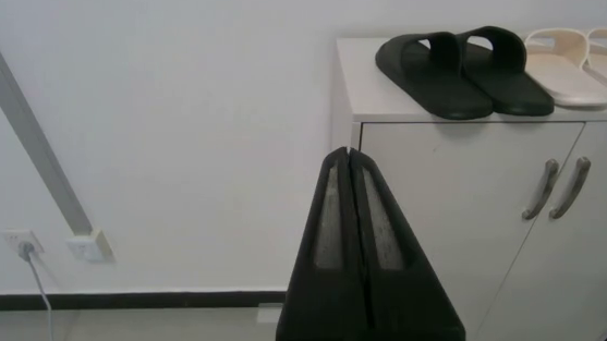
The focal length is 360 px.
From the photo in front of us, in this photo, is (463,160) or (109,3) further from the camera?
(109,3)

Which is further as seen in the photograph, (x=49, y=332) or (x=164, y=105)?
(x=49, y=332)

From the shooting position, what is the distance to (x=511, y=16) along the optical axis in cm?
62.0

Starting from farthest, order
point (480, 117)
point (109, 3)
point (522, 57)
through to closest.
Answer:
point (109, 3) → point (522, 57) → point (480, 117)

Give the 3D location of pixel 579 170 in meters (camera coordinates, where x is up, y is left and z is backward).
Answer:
(0.000, -0.352, -0.433)

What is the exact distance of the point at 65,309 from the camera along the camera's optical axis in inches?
41.87

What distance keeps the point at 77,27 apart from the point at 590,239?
90.3 centimetres

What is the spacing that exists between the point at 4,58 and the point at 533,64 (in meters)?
0.874

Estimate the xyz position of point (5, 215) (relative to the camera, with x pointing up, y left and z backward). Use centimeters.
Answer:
(-10.6, 70.5, -85.6)

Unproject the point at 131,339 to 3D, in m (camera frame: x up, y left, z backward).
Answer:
(-0.480, 0.490, -1.009)

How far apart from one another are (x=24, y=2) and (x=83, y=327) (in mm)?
867

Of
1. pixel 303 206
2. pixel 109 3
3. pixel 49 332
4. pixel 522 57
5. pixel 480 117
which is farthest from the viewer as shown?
pixel 49 332

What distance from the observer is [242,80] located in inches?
26.59

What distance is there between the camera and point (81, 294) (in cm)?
103.0

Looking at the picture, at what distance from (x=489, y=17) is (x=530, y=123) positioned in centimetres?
32.8

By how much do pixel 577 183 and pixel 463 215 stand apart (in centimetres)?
14.7

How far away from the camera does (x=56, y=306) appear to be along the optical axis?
1.059 m

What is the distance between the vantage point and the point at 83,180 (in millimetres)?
803

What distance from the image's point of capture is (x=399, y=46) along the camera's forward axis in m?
0.459

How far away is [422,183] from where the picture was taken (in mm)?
435

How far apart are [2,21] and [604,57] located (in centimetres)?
95.6

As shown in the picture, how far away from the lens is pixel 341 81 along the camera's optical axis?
48.4 centimetres

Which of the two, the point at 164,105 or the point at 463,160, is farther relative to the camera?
the point at 164,105
